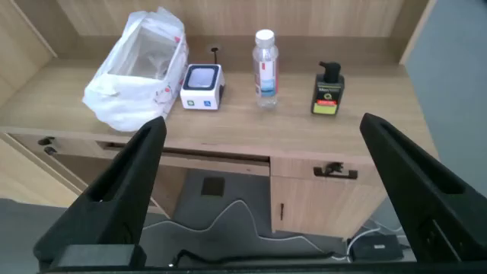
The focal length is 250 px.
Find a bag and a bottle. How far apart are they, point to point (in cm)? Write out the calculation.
Bag: pixel (132, 88), depth: about 56.2 cm
Bottle: pixel (266, 52), depth: about 52.3 cm
Gap across the image: about 30.7 cm
Depth gap = 56.2 - 52.3 = 3.9 cm
Straight-line distance = sqrt(gap across the image^2 + depth gap^2) = sqrt(30.7^2 + 3.9^2) = 30.9 cm
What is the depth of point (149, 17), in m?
0.720
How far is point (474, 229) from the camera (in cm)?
6.3
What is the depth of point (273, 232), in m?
1.119
